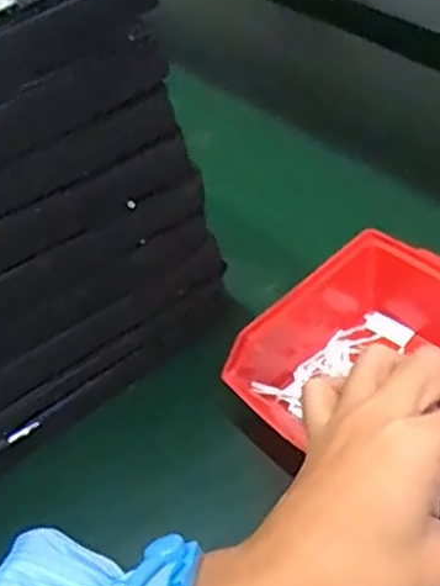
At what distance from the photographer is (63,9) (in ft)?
1.140

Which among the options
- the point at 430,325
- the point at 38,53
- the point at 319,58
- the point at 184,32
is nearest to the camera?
the point at 38,53

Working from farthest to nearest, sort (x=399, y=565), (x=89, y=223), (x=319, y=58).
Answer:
1. (x=319, y=58)
2. (x=89, y=223)
3. (x=399, y=565)

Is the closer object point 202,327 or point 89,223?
point 89,223

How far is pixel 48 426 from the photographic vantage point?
458mm

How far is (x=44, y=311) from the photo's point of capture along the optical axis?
1.362 feet

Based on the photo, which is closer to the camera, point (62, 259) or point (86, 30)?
point (86, 30)

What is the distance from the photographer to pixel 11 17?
33.6cm

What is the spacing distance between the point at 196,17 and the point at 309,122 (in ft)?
0.571

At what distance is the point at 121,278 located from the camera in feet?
1.437

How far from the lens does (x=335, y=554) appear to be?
0.902 feet

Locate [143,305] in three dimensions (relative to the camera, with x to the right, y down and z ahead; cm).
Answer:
(-4.5, 0.8, 46.0)

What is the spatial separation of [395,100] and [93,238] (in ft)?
1.883

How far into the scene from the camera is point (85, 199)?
39.2cm

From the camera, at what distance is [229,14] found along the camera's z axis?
760 mm

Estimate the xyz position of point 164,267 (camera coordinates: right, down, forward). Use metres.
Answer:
(-0.033, -0.015, 0.456)

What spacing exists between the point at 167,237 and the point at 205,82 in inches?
13.54

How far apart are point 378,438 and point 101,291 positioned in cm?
20.1

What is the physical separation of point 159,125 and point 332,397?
0.166 meters

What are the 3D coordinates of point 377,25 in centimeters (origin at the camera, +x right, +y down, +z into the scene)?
(17.9, -30.2, 86.8)

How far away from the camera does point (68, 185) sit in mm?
381

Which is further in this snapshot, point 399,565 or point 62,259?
point 62,259

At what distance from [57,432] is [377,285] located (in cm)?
22.3
